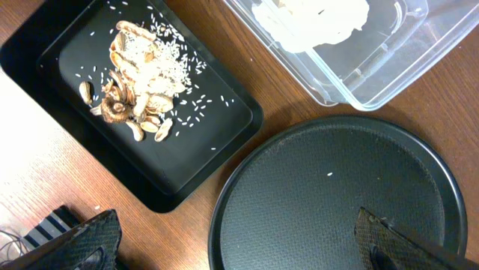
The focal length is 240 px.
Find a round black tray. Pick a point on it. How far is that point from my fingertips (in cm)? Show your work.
Where the fingertips would meet: pixel (237, 221), depth ≈ 9.5 cm
Round black tray: pixel (345, 163), depth ≈ 34.2 cm
Forward = object depth - fingertip depth = 34.2 - 9.5 = 24.7 cm
Right of the fingertips ≈ 14.9 cm
Down from the fingertips ≈ 0.6 cm
Distance = √(forward² + right² + down²) = √(24.7² + 14.9² + 0.6²) = 28.9 cm
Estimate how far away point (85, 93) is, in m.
0.32
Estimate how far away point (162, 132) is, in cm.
32.8
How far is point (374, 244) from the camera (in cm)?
8.3
